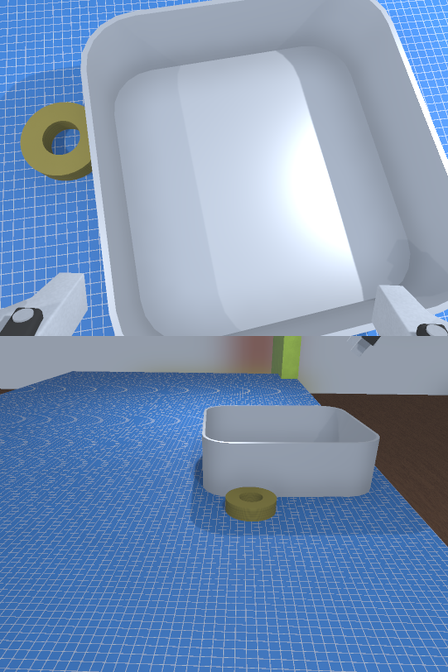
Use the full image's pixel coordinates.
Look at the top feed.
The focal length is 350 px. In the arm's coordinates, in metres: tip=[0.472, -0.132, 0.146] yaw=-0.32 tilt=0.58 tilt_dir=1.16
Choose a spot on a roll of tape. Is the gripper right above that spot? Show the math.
Roll of tape: pixel (45, 136)
Where the gripper would land: (217, 279)
Gap right in the image ≈ -0.158 m
Gap up in the image ≈ 0.116 m
Image right, in the arm's axes = (cos(yaw), sin(yaw)) = (cos(-0.32), sin(-0.32)) = (0.949, -0.315)
Image up, in the arm's axes = (-sin(yaw), cos(yaw)) = (0.315, 0.949)
Move = gap right × image right + gap up × image up = -0.158 × (0.949, -0.315) + 0.116 × (0.315, 0.949) = (-0.113, 0.160) m
Goal = tip + move = (0.472, -0.132) + (-0.113, 0.160) = (0.359, 0.028) m
Length of the move = √((-0.113)² + 0.160²) = 0.196 m
Lined up (within 0.02 m)? 0.196 ≥ 0.02, so no
